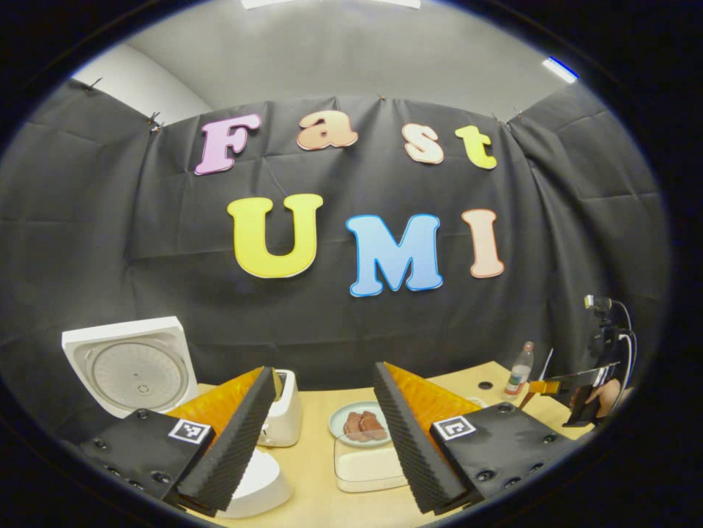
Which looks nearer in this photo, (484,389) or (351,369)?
(484,389)

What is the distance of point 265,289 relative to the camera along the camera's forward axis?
2.551 feet

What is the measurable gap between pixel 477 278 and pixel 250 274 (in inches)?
33.26

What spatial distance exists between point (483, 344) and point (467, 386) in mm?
227

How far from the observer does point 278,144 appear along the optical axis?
0.81 m

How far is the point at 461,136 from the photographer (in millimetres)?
842

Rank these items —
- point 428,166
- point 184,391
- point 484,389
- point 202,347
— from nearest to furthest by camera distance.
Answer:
1. point 184,391
2. point 484,389
3. point 202,347
4. point 428,166

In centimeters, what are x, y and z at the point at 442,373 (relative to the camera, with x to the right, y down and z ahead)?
(38.6, 49.5, 80.3)

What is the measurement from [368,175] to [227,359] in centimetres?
97.9

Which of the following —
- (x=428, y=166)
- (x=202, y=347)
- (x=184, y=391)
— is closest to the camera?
(x=184, y=391)

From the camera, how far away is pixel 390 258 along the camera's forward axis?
2.701 feet

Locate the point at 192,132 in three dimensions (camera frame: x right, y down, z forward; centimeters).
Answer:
(-71.0, -71.7, 73.8)

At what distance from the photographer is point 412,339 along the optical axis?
818 mm

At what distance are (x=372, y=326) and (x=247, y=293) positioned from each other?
0.47m

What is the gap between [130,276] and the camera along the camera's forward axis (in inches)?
26.29

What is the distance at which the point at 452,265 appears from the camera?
820 millimetres

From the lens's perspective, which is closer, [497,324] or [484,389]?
[484,389]

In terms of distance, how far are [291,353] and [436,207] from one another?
2.715 ft

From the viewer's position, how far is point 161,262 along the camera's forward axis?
711 millimetres

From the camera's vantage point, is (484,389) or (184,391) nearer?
(184,391)

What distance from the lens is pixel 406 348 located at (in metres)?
0.82

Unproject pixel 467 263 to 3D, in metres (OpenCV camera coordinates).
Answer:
(0.449, -0.003, 0.822)

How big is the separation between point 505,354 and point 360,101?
55.29 inches
